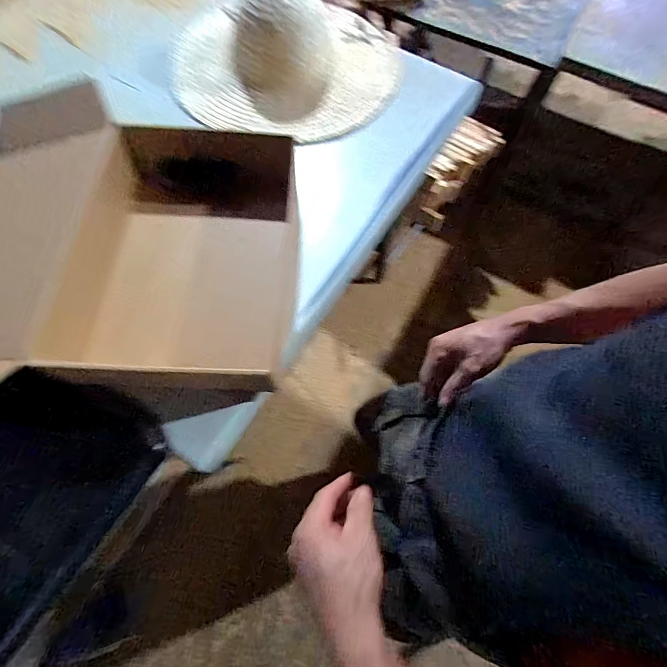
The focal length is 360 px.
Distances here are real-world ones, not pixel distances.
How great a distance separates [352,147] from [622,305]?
1.609ft

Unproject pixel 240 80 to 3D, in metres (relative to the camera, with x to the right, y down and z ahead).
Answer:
(-0.168, -0.463, 0.661)

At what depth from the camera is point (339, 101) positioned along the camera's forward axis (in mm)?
660

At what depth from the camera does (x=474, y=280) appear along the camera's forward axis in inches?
64.69

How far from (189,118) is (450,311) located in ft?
4.16

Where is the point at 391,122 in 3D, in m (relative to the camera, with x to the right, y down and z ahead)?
(0.107, -0.385, 0.657)

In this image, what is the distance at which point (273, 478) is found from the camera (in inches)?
50.95

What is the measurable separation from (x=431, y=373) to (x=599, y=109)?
2.41m

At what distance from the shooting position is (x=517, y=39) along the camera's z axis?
49.12 inches

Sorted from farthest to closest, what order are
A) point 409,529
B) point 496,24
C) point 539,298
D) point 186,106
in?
point 539,298 → point 496,24 → point 186,106 → point 409,529

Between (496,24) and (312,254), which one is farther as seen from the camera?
(496,24)

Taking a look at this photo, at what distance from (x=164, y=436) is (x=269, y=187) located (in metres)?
0.39

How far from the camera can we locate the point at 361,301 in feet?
5.03

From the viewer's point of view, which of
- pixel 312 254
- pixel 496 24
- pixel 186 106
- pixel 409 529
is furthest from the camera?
pixel 496 24

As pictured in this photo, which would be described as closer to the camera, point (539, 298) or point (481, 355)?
point (481, 355)

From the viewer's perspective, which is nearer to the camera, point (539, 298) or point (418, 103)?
point (418, 103)

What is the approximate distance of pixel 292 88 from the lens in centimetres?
66.1

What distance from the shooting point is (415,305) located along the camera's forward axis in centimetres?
159.6

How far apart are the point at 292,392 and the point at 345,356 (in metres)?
0.25

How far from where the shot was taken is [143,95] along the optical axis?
671mm

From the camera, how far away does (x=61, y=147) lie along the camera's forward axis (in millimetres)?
608

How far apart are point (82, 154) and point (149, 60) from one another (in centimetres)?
25.2

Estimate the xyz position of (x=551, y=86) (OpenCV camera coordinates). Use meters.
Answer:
(1.077, -1.213, 1.752)
